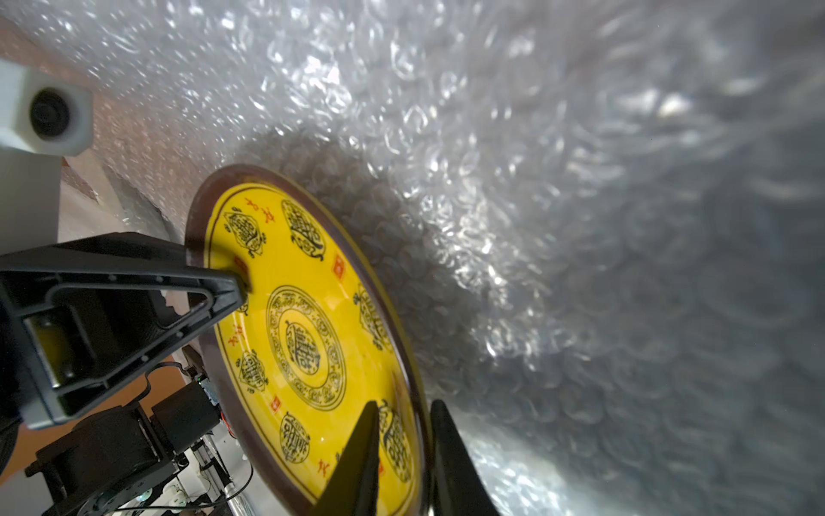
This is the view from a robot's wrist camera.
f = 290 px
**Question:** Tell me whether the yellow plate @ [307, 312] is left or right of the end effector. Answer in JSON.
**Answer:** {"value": "left"}

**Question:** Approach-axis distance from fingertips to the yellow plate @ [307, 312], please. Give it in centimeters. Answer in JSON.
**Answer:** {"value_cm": 4.4}

